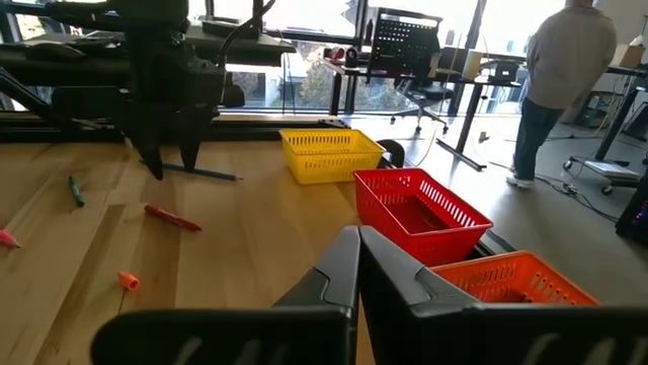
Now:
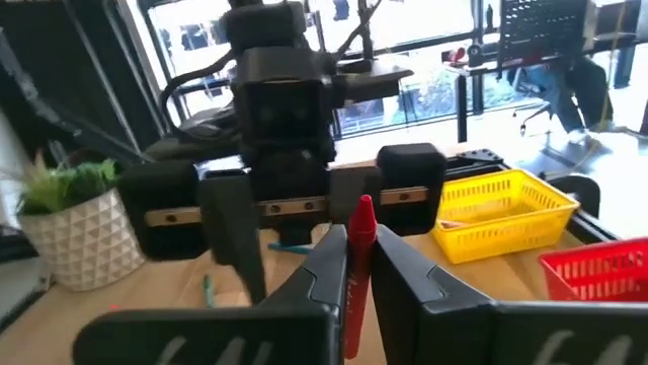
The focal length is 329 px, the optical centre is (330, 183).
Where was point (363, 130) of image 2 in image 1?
[242, 106]
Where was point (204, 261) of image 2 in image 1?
[68, 166]
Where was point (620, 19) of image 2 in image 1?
[453, 61]
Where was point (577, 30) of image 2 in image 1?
[426, 59]
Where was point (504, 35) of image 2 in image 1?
[376, 48]
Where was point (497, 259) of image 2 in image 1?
[332, 184]
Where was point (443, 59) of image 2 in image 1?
[325, 55]
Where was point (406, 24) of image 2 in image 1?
[298, 14]
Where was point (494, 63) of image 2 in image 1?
[365, 69]
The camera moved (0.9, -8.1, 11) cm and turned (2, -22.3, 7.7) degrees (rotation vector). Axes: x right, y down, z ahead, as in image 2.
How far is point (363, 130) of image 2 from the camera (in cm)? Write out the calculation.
In image 1: (242, 106)
Lens distortion: small
Corrected for the turn = (242, 106) rotated by (-2, 22.3, -7.7) degrees = (364, 124)
Shift in y = 124 - 130 = -6 px, too small to triangulate
Depth by eye ≈ 347.1 cm
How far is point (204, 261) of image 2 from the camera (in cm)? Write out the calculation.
In image 1: (68, 166)
Lens distortion: small
Corrected for the turn = (68, 166) rotated by (-2, 22.3, -7.7) degrees = (235, 201)
Shift in y = 201 - 261 = -60 px
Pixels from centre = 201 - 183 = 18 px
Depth = (focal length · move down - pixels from centre · move ahead) / shift = (329 · (-8.1) - 18 · 11) / (-60) = (-2664.9 - 198) / (-60) = -2862.9 / (-60) = 47.7 cm
